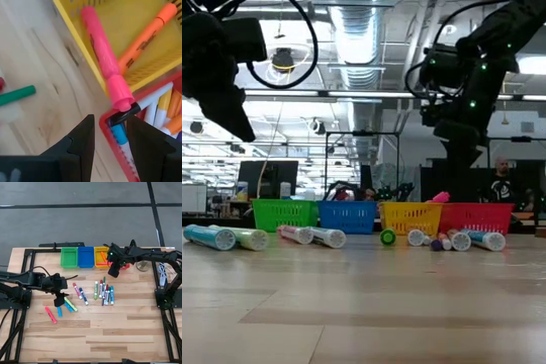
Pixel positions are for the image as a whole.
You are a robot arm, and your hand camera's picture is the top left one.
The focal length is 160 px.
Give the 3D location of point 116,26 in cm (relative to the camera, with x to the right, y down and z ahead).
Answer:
(3.1, -8.0, 20.2)

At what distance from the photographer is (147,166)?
7.3 cm

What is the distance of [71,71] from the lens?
0.198m

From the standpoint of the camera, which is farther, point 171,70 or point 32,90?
point 171,70

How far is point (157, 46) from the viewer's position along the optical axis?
0.208 m

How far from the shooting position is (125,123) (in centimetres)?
19.3

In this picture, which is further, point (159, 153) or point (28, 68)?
point (28, 68)

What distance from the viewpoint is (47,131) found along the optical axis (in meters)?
0.192

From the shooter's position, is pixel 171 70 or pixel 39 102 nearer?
pixel 39 102

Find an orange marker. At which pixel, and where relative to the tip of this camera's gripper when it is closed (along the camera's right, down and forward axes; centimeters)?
[147, 37], offset (5.3, -8.2, 8.0)

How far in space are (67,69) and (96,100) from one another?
5.1 centimetres

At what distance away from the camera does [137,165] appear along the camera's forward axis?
8.6cm

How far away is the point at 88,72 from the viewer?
20.0cm

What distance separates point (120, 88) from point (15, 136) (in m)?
0.134

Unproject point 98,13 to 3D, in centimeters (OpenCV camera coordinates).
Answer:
(1.0, -9.5, 19.9)

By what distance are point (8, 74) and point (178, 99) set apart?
0.203m

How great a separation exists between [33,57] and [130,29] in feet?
0.404

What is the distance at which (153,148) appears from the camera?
0.219 ft
